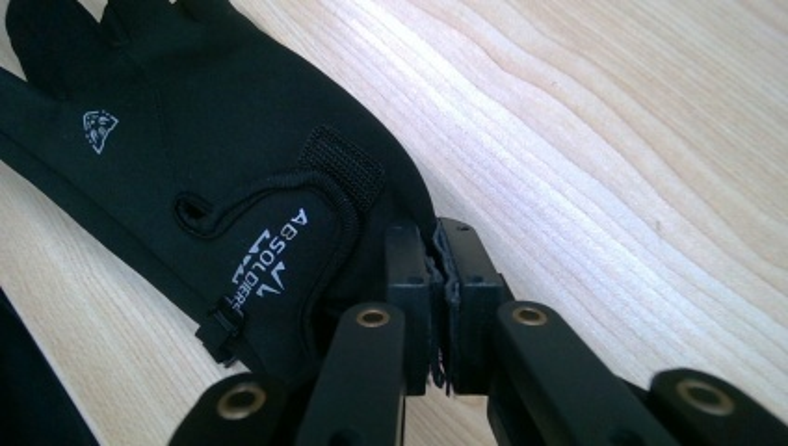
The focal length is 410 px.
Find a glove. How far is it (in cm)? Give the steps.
Position in the image: (218, 162)
Edges: (107, 246), (288, 52)
Span in pixels = √((288 - 107)² + (246 - 52)²) = 265 px
Actual span ≈ 10.7 cm
Distance from the camera = focal length × actual span / span in pixels = 410 × 10.7 / 265 = 16.6 cm
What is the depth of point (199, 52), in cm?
17.5
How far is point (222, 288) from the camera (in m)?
0.145
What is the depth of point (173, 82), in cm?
17.0
